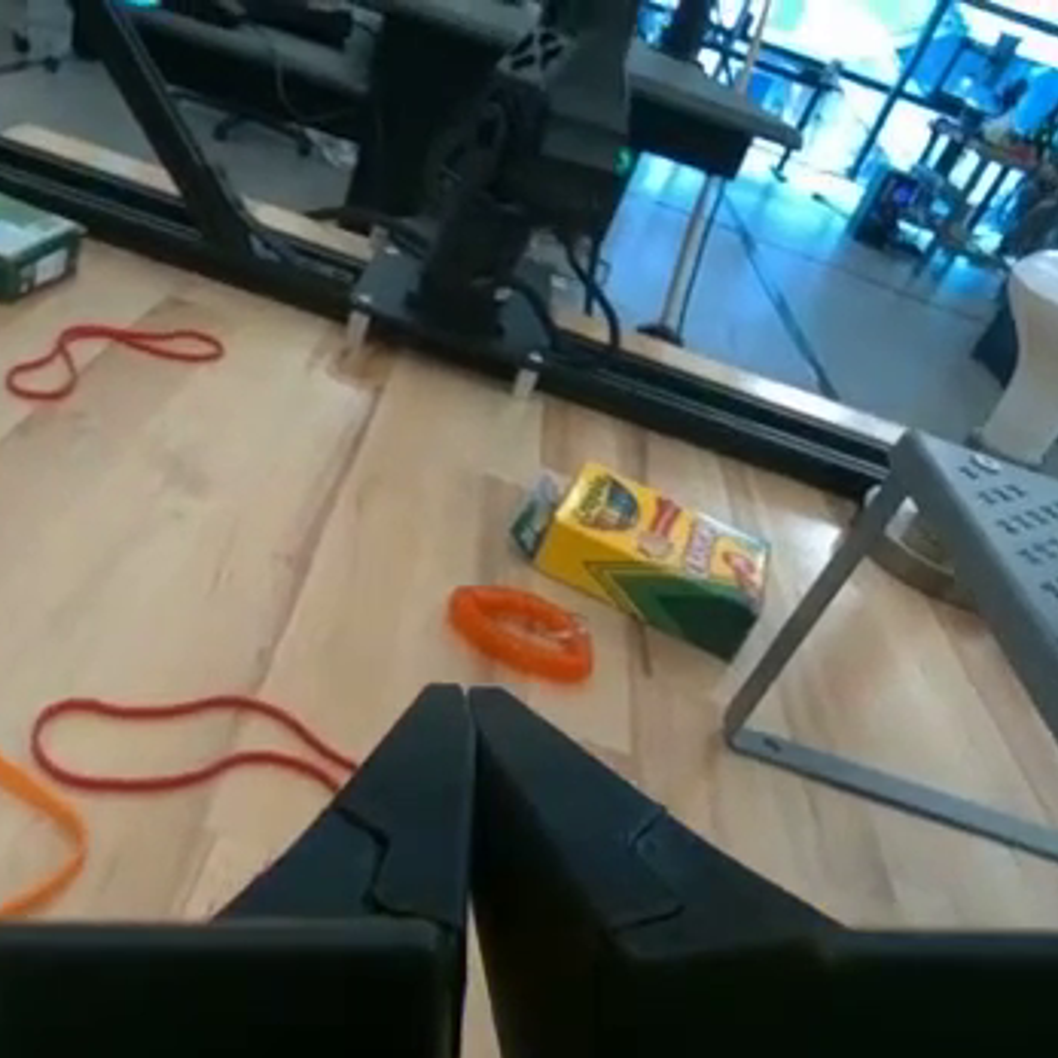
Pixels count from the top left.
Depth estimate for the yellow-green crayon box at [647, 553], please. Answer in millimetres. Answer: 430 mm
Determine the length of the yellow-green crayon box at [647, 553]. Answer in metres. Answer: 0.114 m
